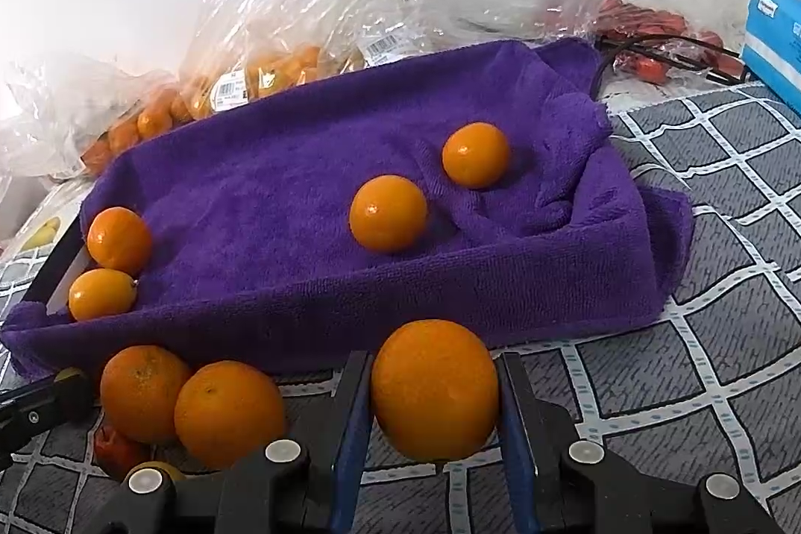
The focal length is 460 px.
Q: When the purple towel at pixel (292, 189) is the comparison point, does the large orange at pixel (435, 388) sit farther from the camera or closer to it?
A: Closer.
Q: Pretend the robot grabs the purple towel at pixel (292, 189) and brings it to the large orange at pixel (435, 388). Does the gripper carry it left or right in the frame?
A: Right.
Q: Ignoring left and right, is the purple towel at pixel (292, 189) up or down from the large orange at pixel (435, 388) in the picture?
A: Up.
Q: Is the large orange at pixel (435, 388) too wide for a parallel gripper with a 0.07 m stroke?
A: Nope.
